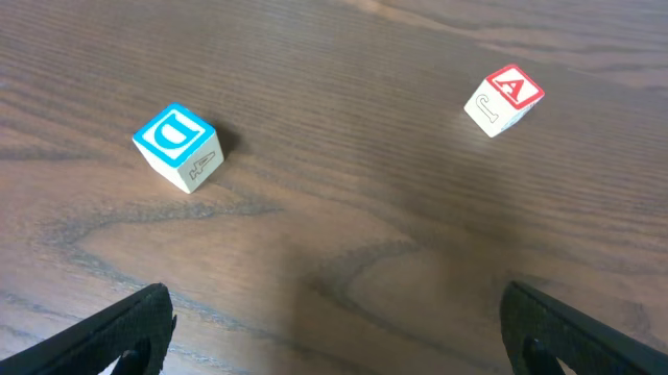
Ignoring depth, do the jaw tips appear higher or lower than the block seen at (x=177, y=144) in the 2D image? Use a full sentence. In the 2D image, the jaw tips appear lower than the block seen at (x=177, y=144).
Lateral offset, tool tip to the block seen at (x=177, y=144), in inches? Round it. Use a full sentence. The TCP must translate sideways to align with the block seen at (x=177, y=144), by 3 in left.
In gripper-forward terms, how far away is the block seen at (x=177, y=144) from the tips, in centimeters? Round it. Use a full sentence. To be level with the block seen at (x=177, y=144), the gripper must still advance 9 cm.
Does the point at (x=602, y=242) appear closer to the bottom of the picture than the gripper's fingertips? No.
